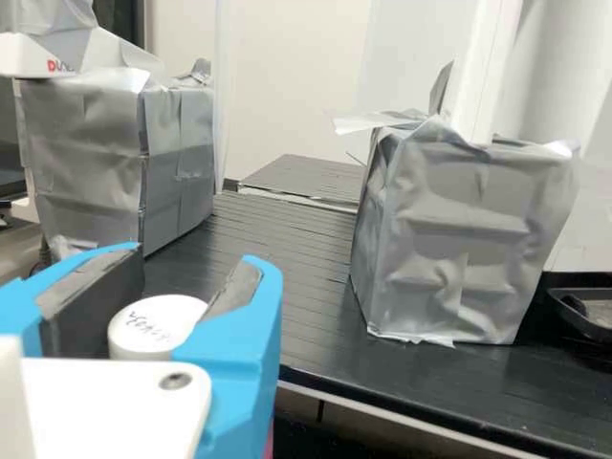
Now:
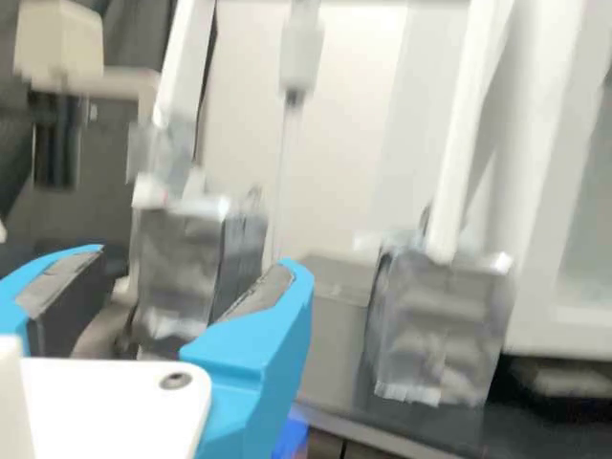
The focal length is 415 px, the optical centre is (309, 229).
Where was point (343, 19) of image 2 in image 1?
out of view
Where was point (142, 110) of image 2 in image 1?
out of view
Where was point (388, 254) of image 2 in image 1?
[391, 137]
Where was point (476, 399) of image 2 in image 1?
[504, 335]
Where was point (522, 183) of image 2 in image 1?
[596, 20]
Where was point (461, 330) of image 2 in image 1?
[491, 247]
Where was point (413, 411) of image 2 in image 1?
[420, 359]
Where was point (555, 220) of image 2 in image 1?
out of view
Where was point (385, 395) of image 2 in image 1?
[382, 335]
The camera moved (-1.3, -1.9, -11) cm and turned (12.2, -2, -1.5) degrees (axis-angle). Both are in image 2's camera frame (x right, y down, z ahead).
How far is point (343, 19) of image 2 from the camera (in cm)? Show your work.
Same point in image 1: out of view, so can't triangulate
Estimated depth: about 113.2 cm
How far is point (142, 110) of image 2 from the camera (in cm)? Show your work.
Same point in image 1: out of view, so can't triangulate
Estimated depth: about 40.1 cm
